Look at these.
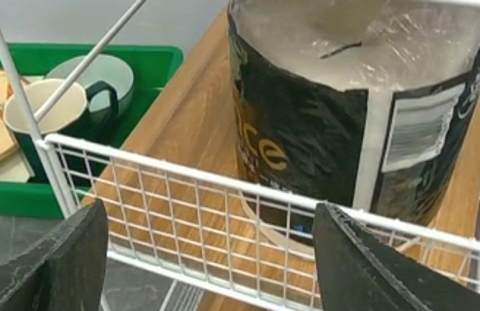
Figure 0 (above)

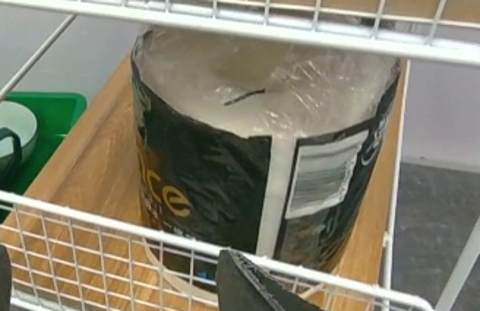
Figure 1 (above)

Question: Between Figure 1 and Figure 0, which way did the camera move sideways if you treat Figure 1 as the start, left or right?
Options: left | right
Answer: left

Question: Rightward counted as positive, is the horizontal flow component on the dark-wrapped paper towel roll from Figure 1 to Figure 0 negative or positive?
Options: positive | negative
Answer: positive

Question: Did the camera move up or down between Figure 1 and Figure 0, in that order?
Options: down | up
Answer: down

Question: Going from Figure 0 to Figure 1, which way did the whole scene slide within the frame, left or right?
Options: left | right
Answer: left

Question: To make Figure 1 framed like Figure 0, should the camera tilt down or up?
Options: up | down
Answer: down

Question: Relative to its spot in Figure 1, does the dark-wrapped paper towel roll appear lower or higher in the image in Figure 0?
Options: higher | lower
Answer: higher

